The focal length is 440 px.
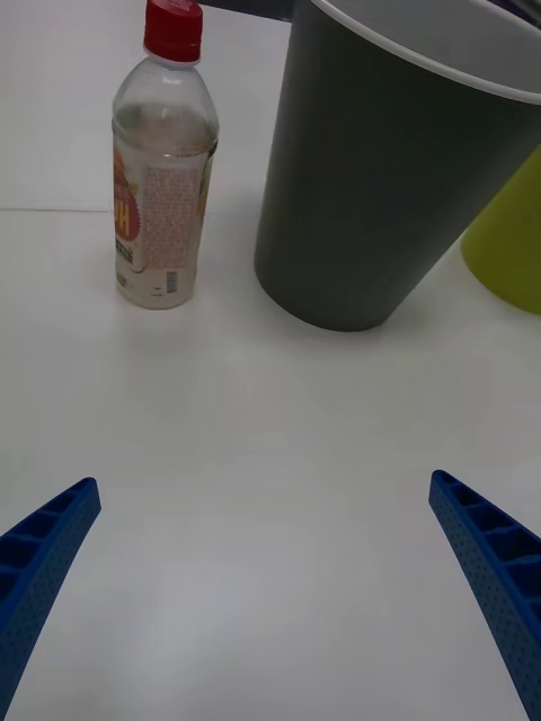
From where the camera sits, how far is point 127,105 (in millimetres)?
257

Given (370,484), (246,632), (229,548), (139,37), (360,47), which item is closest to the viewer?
(360,47)

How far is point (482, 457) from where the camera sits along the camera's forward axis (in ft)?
1.22

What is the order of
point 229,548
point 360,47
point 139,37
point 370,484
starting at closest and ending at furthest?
point 360,47 < point 229,548 < point 370,484 < point 139,37

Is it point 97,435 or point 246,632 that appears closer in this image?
point 246,632

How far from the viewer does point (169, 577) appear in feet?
0.87

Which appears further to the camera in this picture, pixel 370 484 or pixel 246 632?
pixel 370 484

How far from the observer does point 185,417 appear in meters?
0.33

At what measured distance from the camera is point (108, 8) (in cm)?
68.3

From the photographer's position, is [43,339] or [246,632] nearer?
[246,632]

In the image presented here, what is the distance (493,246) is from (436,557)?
0.35m

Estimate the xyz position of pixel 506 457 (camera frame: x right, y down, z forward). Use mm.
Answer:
(204, 82, 378)

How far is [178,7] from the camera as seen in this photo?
235 millimetres

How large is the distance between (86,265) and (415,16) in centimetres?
34.6

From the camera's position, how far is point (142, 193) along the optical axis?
29.2cm

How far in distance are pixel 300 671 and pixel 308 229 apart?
295 millimetres

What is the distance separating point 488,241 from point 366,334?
8.14 inches

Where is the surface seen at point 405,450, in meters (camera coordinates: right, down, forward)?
(0.111, 0.071, 0.359)

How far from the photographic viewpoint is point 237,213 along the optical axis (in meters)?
0.48

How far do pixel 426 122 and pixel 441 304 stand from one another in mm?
264

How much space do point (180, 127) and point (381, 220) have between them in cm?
14.4

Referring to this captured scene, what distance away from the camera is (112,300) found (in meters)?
0.37

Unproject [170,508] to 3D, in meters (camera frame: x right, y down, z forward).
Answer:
(-0.064, 0.095, 0.289)
